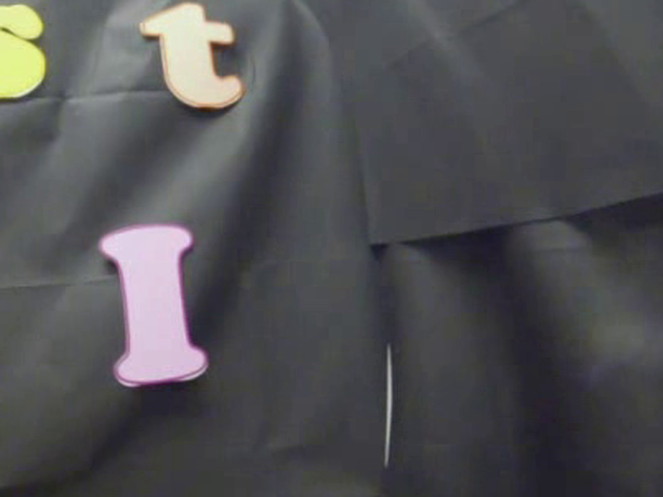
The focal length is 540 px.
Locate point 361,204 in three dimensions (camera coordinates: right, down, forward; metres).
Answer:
(0.069, -0.104, 1.149)

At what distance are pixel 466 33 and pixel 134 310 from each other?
2.881 feet

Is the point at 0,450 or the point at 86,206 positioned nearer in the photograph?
the point at 0,450

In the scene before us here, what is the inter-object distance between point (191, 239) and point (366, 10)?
0.750m

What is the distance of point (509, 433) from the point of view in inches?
33.11

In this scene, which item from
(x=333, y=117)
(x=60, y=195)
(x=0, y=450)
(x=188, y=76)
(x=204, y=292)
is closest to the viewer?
(x=0, y=450)

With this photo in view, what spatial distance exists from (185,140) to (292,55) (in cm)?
39.9

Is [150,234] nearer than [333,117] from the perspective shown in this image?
Yes

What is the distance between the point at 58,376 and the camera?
0.761m

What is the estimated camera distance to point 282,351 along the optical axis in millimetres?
986

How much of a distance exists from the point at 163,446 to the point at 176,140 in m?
0.658

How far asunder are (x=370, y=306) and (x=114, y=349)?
1.747 ft

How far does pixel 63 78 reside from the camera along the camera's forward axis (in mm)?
887

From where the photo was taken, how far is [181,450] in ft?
2.776

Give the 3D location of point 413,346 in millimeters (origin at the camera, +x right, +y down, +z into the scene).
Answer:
(174, 205, 1033)

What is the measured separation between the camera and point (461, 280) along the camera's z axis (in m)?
0.969

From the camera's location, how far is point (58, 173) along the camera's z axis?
2.758 ft

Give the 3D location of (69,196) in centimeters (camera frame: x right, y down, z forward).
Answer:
(-45.1, -11.2, 84.1)

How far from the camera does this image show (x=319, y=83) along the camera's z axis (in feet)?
3.942

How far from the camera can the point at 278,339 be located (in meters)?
0.989

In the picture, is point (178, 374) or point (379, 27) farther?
point (379, 27)

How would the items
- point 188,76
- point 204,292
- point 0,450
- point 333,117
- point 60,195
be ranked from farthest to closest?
point 333,117
point 188,76
point 204,292
point 60,195
point 0,450

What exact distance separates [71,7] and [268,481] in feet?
3.843
